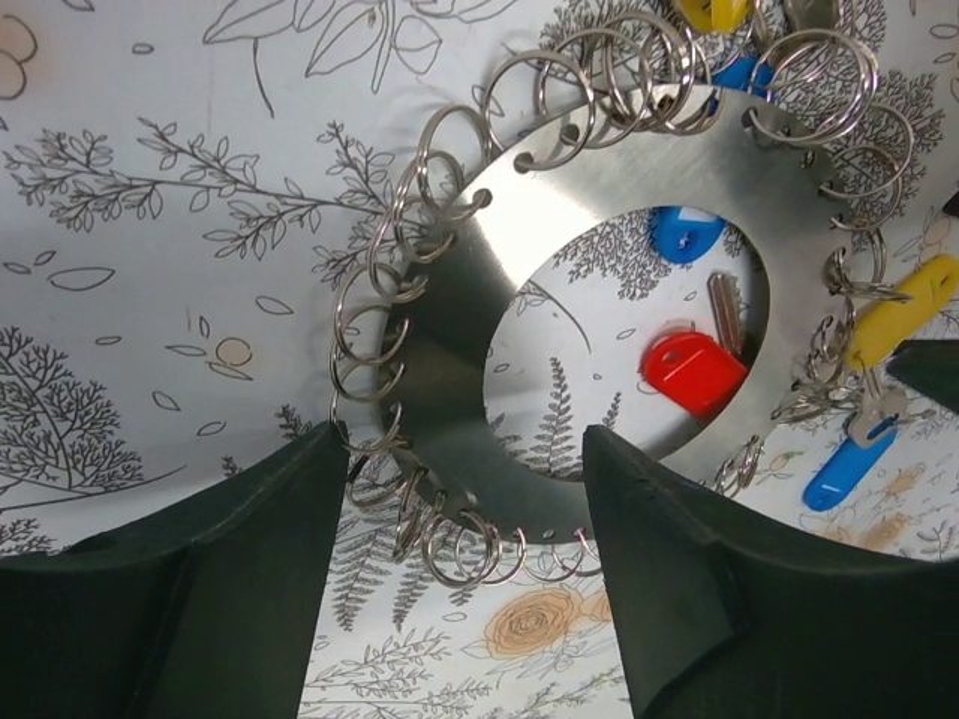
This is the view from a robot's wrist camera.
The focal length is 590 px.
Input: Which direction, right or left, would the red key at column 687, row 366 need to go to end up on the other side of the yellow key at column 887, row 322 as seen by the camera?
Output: right
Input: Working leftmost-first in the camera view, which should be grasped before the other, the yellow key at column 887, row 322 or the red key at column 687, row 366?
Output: the red key
